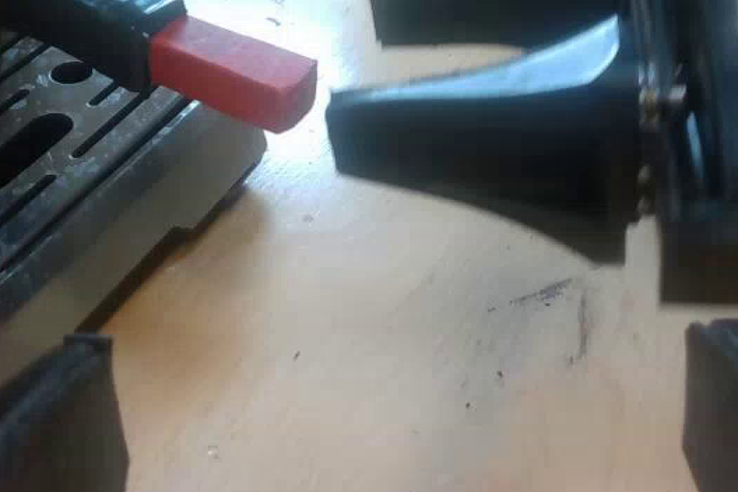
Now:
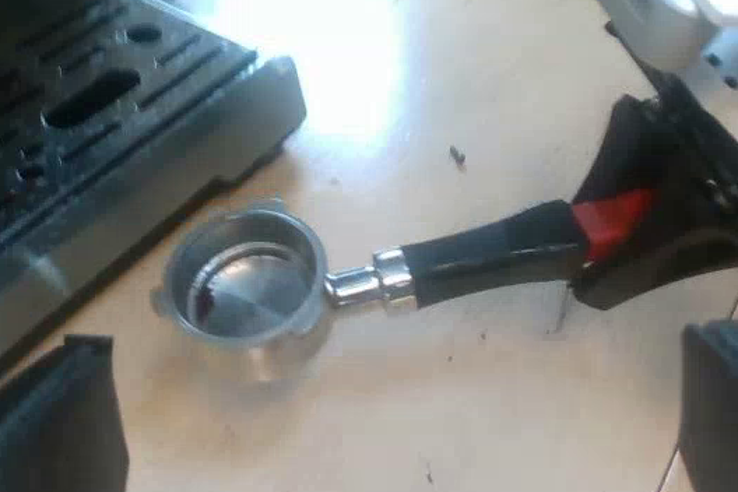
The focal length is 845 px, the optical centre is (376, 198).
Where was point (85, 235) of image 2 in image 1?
[25, 317]
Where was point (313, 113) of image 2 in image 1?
[274, 144]
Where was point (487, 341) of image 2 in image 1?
[505, 379]
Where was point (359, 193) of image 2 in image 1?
[337, 225]
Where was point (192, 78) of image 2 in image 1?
[131, 118]
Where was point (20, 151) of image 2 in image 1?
out of view
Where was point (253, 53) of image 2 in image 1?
hidden
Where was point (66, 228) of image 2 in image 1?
[0, 312]
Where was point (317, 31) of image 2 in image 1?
hidden
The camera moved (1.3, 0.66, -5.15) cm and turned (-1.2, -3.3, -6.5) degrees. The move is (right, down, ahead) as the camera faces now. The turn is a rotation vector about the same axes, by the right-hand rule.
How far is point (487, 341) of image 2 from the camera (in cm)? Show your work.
Match in image 1: (505, 379)
Lens distortion: small
Corrected for the turn = (505, 379) rotated by (1.2, 3.3, 6.5) degrees = (534, 379)
Shift in x = 534 - 487 = 47 px
Pixels from centre = 534 - 376 = 158 px
Depth = (focal length · move right - pixels from centre · move ahead) / shift = (845 · 1.3 - 158 · (-5.15)) / 47 = (1098.5 - (-813.7)) / 47 = 1912.2 / 47 = 40.7 cm
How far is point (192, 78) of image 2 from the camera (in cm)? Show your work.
Match in image 1: (131, 118)
Lens distortion: small
Corrected for the turn = (131, 118) rotated by (1.2, 3.3, 6.5) degrees = (194, 77)
Shift in x = 194 - 192 = 2 px, too small to triangulate
Depth ≈ 43.4 cm
